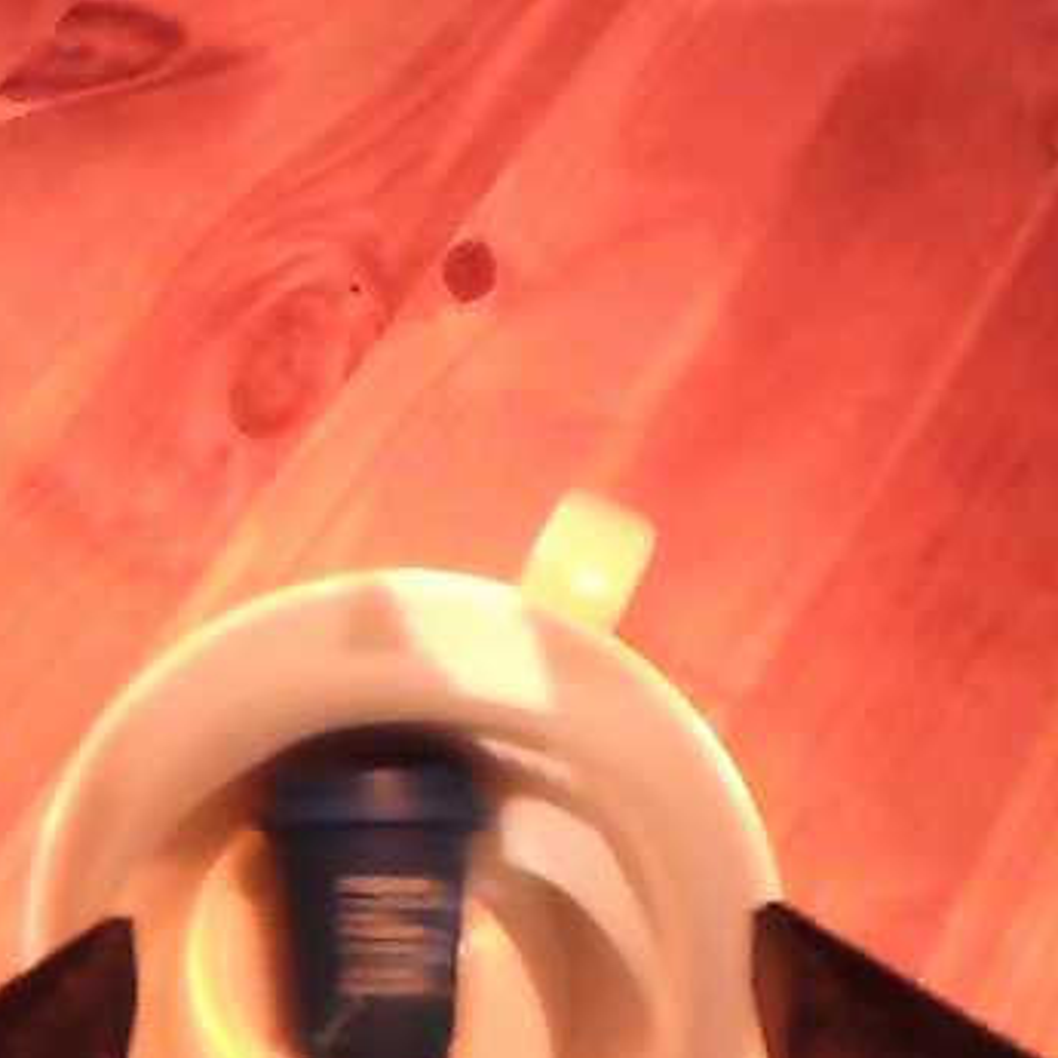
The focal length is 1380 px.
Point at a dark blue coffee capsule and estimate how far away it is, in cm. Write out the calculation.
Pixel: (375, 930)
Edge pixels: (276, 912), (463, 902)
Apparent size = √((463 - 276)² + (912 - 902)²) = 187 px
True size ≈ 2.7 cm
Distance from the camera = focal length · true size / apparent size = 1380 · 2.7 / 187 = 19.9 cm
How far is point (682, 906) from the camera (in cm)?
16.9
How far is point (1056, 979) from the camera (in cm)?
23.2
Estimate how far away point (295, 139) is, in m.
0.278
